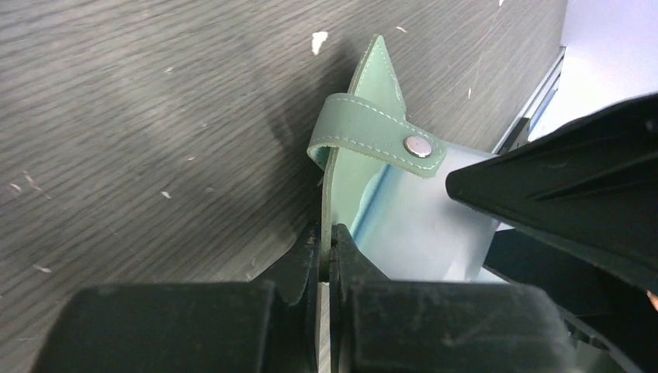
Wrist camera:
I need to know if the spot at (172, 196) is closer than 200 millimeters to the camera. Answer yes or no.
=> Yes
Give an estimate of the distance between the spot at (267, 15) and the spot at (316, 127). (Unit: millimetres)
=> 41 millimeters
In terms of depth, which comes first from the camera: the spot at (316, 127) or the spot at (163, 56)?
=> The spot at (163, 56)
